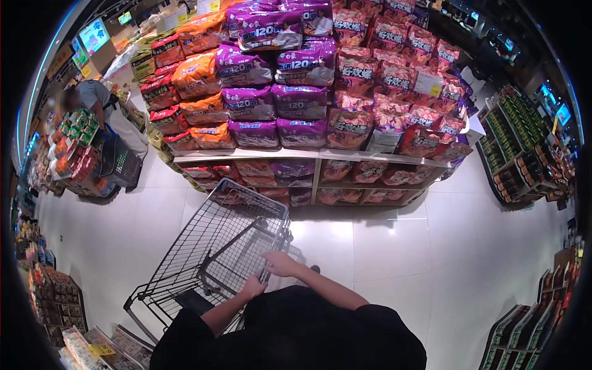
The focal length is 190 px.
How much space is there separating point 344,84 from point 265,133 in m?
0.395

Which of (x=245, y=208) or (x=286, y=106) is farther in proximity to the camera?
(x=245, y=208)

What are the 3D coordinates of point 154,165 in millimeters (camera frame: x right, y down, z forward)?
(-1732, -326, 1763)

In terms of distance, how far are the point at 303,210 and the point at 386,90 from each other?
1206mm

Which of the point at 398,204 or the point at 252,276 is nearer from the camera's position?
the point at 252,276

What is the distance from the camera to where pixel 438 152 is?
0.739 m

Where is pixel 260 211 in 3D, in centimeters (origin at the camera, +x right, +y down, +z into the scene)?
(-23.0, 10.7, 108.1)

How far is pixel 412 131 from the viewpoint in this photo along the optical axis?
0.690 meters

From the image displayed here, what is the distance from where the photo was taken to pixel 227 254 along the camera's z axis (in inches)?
40.22

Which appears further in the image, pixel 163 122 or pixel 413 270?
pixel 413 270

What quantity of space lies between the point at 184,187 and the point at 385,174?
186.9 cm

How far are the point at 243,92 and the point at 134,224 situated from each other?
1549 millimetres

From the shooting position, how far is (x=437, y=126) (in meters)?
0.729

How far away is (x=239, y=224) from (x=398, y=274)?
1321 mm

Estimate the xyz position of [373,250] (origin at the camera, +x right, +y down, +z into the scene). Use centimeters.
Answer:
(60.3, 48.3, 144.9)

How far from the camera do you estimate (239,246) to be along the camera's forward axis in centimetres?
103.8

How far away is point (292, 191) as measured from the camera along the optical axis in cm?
128.7

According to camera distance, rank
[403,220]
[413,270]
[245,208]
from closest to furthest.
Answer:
1. [245,208]
2. [413,270]
3. [403,220]

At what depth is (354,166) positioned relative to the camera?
3.542 ft

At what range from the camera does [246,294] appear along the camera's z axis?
0.559 meters

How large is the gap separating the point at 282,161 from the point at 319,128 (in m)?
0.269

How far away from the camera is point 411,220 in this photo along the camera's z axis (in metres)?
1.535

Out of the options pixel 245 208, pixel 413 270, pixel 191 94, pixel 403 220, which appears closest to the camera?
pixel 191 94
